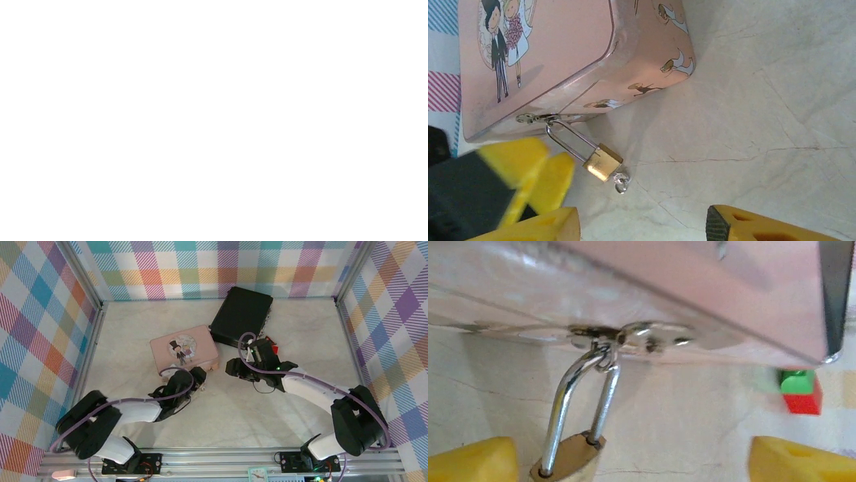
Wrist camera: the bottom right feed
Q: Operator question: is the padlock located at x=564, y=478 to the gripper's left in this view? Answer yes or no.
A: Yes.
